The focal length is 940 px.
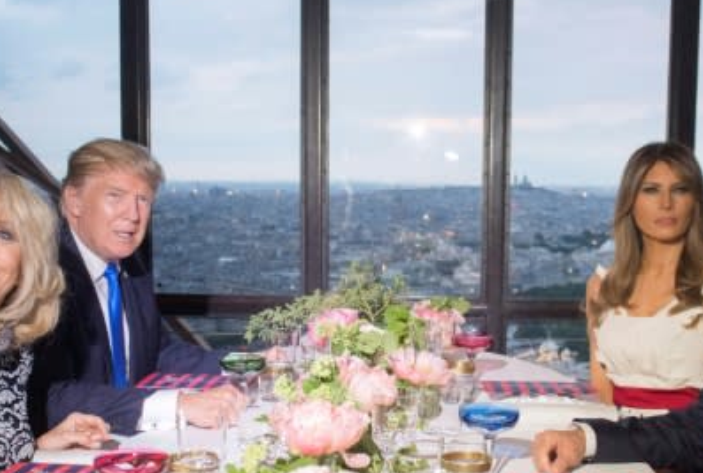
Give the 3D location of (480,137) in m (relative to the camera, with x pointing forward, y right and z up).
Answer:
(4.80, 0.65, 0.50)

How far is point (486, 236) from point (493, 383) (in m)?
1.94

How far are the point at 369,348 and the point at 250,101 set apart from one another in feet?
8.63

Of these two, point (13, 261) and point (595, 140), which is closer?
point (13, 261)

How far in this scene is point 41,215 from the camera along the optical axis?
7.42 ft

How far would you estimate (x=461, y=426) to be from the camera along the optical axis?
2.36m

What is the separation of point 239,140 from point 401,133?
822 mm

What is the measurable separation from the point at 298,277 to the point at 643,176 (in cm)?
211

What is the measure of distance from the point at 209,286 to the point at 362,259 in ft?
2.69

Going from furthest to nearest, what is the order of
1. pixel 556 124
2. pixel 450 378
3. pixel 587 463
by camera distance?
pixel 556 124 → pixel 450 378 → pixel 587 463

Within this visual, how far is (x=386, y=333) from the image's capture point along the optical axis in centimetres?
246

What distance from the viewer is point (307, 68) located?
15.6 ft

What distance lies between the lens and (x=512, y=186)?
481 centimetres

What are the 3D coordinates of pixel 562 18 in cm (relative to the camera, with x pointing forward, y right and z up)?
(477, 105, 108)

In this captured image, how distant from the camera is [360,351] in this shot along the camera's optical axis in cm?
244

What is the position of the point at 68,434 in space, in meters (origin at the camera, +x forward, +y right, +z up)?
(2.20, -0.68, -0.47)

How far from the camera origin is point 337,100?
15.8 ft

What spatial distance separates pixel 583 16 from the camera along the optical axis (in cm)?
478

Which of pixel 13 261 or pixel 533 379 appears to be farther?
pixel 533 379

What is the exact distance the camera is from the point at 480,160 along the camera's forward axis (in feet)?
15.7

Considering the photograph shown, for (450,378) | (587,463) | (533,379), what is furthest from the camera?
(533,379)

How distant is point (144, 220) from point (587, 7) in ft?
8.89

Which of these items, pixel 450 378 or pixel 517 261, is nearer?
pixel 450 378
